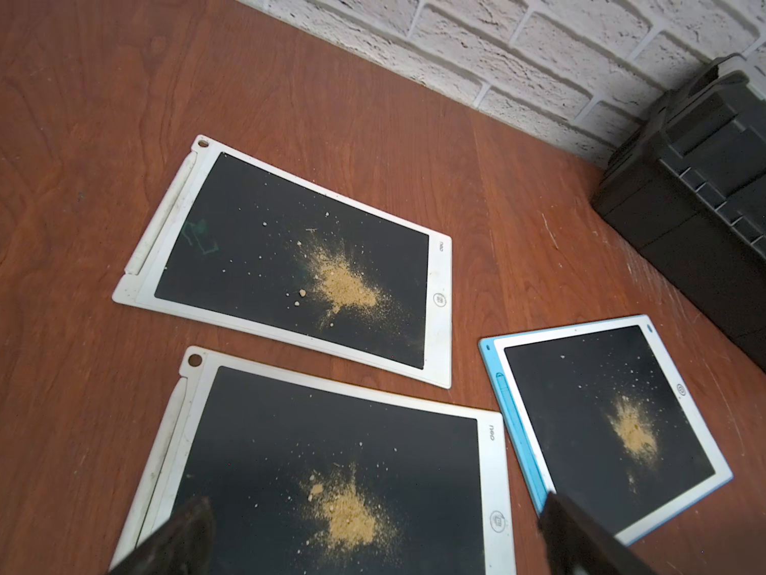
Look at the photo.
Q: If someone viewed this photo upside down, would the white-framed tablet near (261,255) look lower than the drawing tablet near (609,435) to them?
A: yes
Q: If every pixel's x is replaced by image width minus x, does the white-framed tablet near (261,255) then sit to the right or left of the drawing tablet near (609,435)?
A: right
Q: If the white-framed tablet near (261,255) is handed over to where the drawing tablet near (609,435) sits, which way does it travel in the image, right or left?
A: right
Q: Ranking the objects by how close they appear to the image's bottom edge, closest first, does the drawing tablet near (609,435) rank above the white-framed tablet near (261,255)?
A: yes
